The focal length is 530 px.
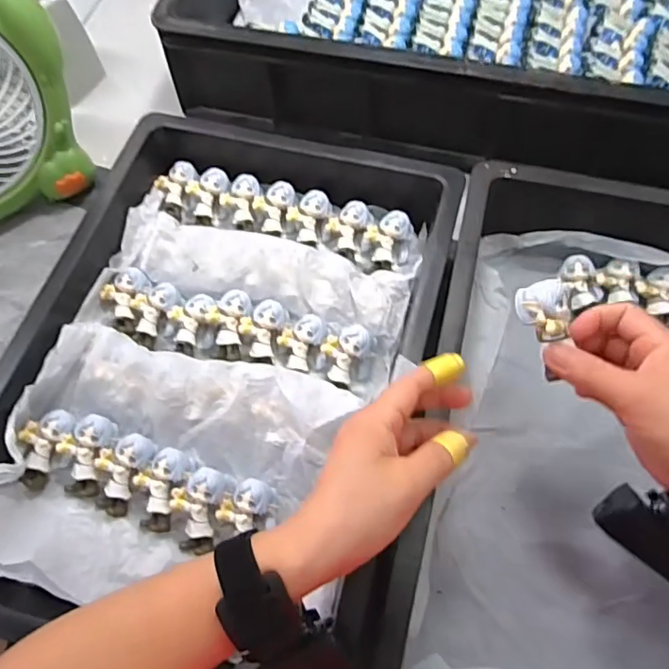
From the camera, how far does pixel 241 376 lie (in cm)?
42.1

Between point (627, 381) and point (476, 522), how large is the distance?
6.70 inches

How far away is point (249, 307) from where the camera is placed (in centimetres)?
46.2

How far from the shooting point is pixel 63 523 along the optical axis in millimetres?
377

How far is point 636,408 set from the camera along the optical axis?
309 mm

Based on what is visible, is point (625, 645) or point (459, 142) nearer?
point (625, 645)

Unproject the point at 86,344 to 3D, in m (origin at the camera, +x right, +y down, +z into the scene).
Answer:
(-0.213, 0.011, 0.441)

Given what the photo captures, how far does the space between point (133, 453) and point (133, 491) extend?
35mm

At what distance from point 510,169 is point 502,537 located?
311 mm

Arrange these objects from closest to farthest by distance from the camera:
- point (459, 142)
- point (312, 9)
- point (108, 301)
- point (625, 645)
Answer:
point (625, 645) → point (108, 301) → point (459, 142) → point (312, 9)

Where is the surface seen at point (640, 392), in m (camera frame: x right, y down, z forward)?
(0.171, 0.034, 0.309)

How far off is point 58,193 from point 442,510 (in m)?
0.506

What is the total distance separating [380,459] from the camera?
27.4 cm

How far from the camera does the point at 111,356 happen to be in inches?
17.20

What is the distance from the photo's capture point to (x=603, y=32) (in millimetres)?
626

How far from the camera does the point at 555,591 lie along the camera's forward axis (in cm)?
39.9

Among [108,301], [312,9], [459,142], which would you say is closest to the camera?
[108,301]

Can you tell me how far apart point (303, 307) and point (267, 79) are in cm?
25.7

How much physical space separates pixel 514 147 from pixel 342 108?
0.181 meters

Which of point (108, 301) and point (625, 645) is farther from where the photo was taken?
point (108, 301)

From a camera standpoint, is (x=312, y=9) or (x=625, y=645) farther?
(x=312, y=9)

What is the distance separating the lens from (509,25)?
630 mm

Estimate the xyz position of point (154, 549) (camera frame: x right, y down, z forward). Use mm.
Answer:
(-138, 165, 386)
